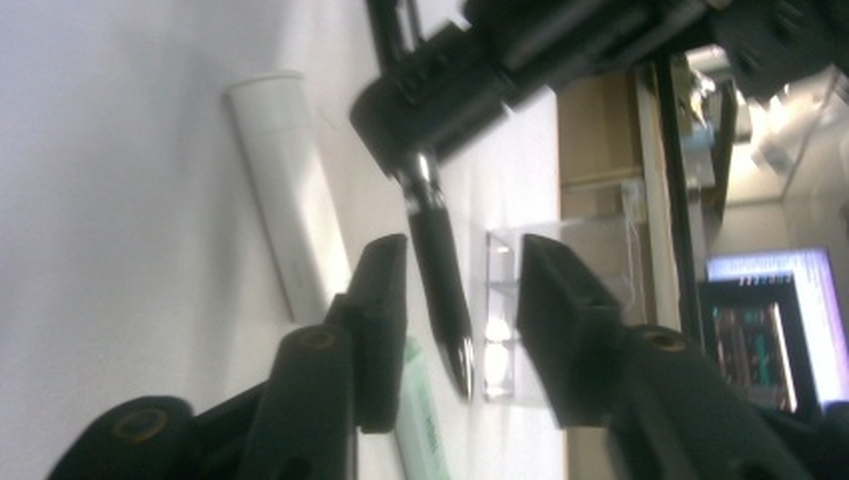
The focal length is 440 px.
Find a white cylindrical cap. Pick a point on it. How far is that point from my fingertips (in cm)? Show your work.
Where the fingertips would meet: pixel (458, 265), depth ≈ 11.2 cm
White cylindrical cap: pixel (285, 181), depth ≈ 14.9 cm
Ahead = object depth - fingertip depth = 14.9 - 11.2 = 3.7 cm
Right of the fingertips ≈ -5.6 cm
Down from the fingertips ≈ -2.7 cm
Straight-line distance = sqrt(ahead^2 + right^2 + down^2) = sqrt(3.7^2 + (-5.6)^2 + (-2.7)^2) = 7.2 cm
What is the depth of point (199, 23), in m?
0.146
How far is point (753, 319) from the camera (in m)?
1.566
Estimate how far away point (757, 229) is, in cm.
341.7
